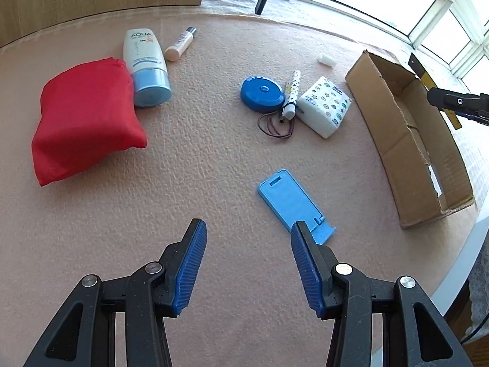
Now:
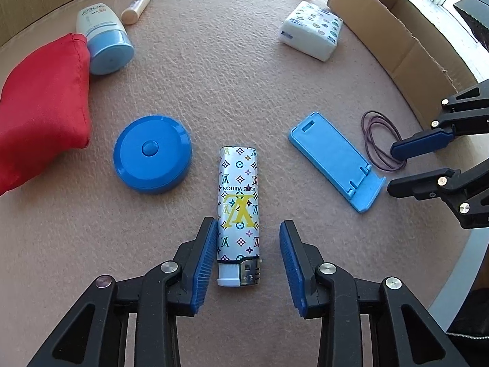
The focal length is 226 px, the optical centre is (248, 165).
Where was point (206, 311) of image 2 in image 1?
[186, 314]
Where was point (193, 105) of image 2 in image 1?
[210, 157]
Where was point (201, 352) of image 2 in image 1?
[173, 344]
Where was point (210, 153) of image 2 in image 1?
[215, 199]
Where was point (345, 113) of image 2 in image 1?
[329, 187]
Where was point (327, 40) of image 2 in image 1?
[331, 122]
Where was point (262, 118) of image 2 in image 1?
[260, 180]
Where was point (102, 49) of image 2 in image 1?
[144, 87]
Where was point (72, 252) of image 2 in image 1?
[88, 246]
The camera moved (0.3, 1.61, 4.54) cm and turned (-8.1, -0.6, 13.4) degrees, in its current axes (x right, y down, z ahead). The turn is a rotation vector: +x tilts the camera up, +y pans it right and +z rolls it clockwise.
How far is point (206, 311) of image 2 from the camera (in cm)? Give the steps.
In image 1: (186, 314)
Lens distortion: too large to triangulate
Depth ≈ 10.7 cm
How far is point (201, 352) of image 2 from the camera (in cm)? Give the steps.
In image 1: (173, 344)
Lens distortion: too large to triangulate
Depth ≈ 9.6 cm
